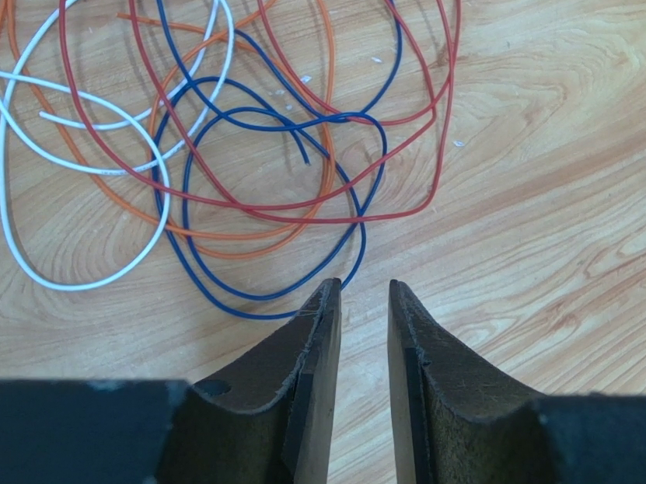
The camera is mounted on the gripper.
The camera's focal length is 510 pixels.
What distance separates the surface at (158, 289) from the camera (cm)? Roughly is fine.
20
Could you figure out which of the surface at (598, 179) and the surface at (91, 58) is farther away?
surface at (598, 179)
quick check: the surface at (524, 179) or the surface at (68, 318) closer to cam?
surface at (68, 318)
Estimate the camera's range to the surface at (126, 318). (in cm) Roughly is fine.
20
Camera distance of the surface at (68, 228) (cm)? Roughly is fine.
20
